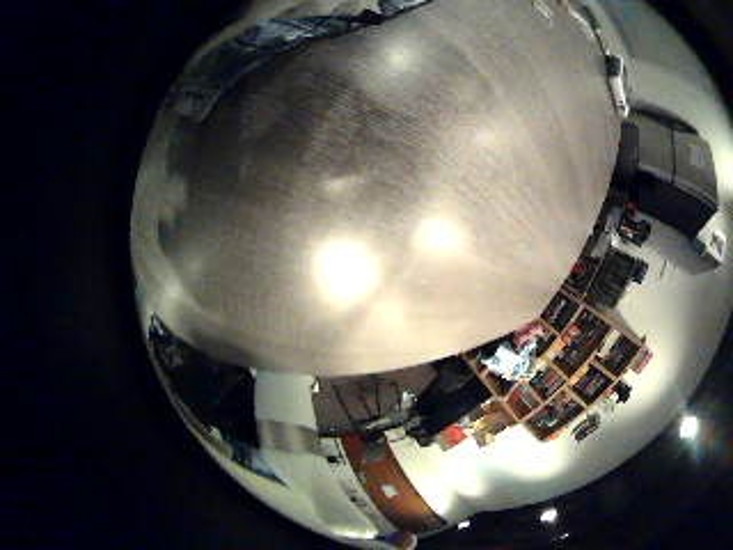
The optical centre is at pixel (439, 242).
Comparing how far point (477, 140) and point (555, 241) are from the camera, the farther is point (555, 241).
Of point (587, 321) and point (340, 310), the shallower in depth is point (340, 310).
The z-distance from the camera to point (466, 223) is 5.7 inches.
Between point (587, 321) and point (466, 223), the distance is 81.5 inches.
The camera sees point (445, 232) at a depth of 5.4 inches.
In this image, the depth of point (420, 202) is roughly 4.6 inches.
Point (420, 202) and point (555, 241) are 10.3 inches apart.
